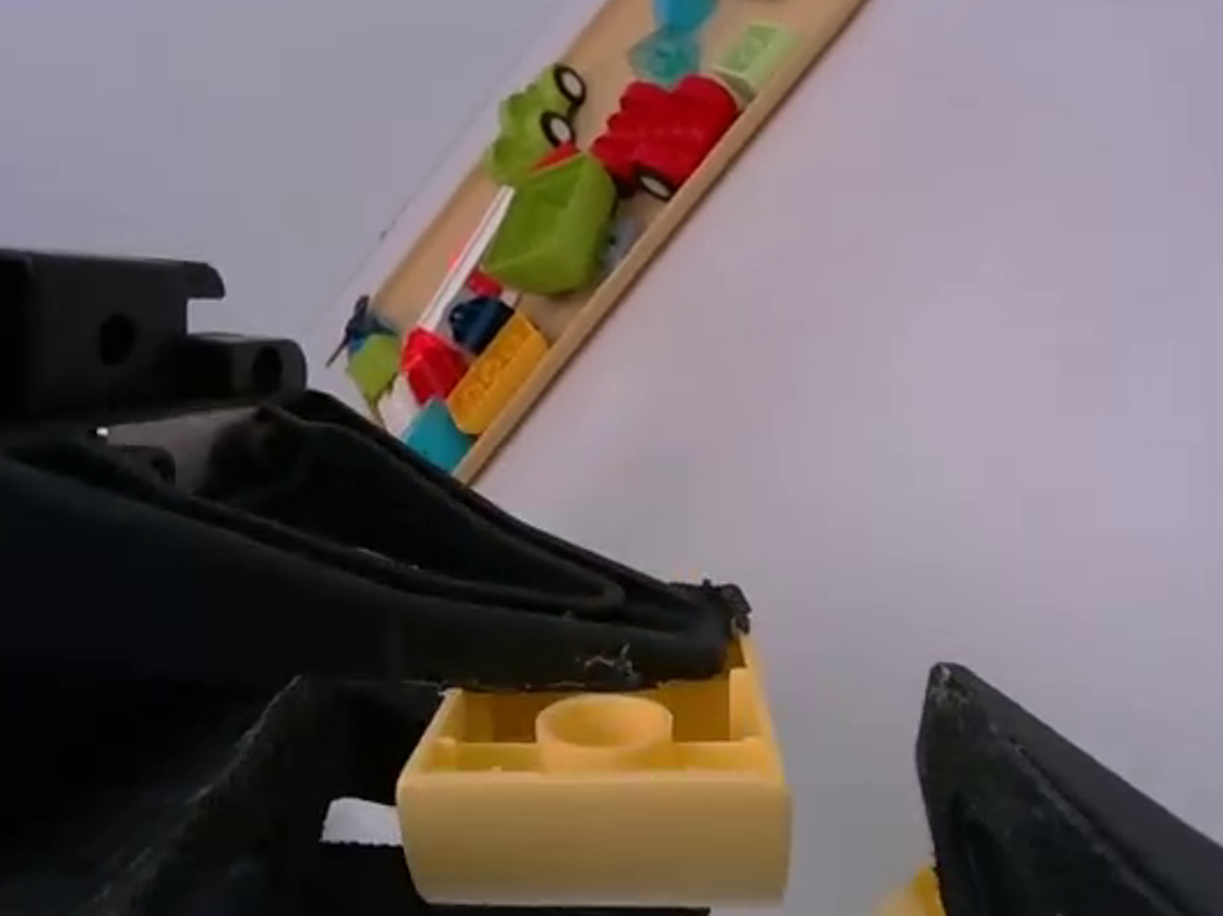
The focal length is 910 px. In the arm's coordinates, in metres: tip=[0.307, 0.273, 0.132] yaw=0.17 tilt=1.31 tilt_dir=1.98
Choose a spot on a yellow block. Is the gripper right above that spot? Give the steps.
Yellow block: at (596, 836)
Going straight down, the gripper lands at: (623, 720)
Gap right in the picture ≈ 0.009 m, ignoring height (the point only appears left of the landing spot because of the viewpoint)
Gap up in the picture ≈ -0.017 m
Picture right, in the arm's axes = (cos(yaw), sin(yaw)) = (cos(0.17), sin(0.17)) = (0.986, 0.169)
Picture up, in the arm's axes = (-sin(yaw), cos(yaw)) = (-0.169, 0.986)
Move = gap right × picture right + gap up × picture up = 0.009 × (0.986, 0.169) + (-0.017) × (-0.169, 0.986) = (0.012, -0.015) m
Goal = tip + move = (0.307, 0.273) + (0.012, -0.015) = (0.319, 0.258) m
Distance to move = √(0.012² + (-0.015)²) = 0.019 m
Lined up (within 0.02 m)? 0.019 < 0.02, so yes
